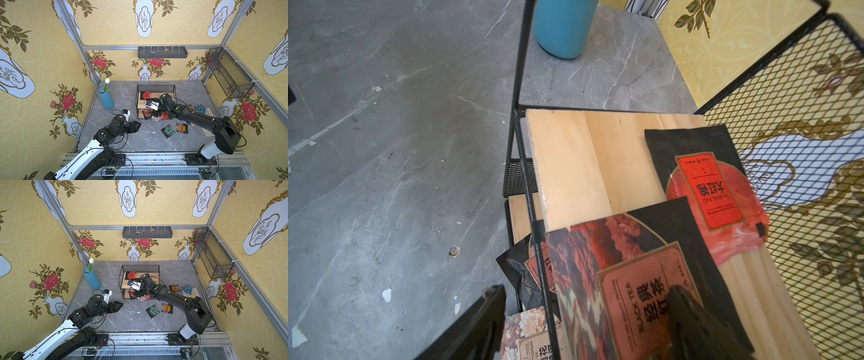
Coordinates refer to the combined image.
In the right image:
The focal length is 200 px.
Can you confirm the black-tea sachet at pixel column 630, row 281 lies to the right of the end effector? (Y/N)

Y

